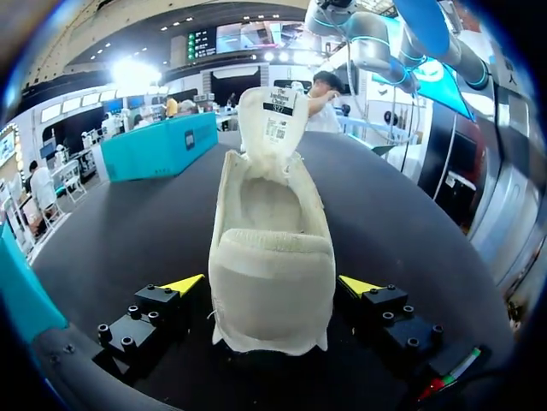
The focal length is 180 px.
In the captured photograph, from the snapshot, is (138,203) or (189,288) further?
(138,203)

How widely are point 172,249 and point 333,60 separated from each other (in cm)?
654.6

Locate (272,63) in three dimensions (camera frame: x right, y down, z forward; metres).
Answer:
(0.009, -5.297, 4.998)

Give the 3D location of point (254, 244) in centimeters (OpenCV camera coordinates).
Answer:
(-0.7, 1.4, 7.1)

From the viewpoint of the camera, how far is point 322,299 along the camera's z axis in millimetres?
75

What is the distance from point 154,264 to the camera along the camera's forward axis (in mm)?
182

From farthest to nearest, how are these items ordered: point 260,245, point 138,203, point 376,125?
point 376,125
point 138,203
point 260,245

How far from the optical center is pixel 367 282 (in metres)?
0.165

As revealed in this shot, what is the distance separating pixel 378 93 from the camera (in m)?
3.214

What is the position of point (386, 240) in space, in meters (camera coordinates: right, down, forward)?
(0.164, 0.043, 0.218)

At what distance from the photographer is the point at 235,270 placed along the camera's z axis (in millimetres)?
69

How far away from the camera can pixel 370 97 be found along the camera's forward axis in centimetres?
355.6

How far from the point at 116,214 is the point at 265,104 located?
348mm

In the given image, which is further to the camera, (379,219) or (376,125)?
(376,125)

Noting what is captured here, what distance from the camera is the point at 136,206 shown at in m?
0.291

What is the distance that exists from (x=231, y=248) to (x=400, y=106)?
165.14 inches

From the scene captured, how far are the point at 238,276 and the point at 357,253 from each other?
0.593ft

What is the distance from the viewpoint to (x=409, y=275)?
0.535 ft

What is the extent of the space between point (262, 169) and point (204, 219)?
14.3 centimetres

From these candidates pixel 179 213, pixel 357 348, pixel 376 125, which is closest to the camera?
pixel 357 348

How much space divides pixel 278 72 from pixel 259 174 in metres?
7.070

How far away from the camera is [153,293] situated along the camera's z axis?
6.4 centimetres

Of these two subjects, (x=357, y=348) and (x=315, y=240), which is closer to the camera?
(x=315, y=240)
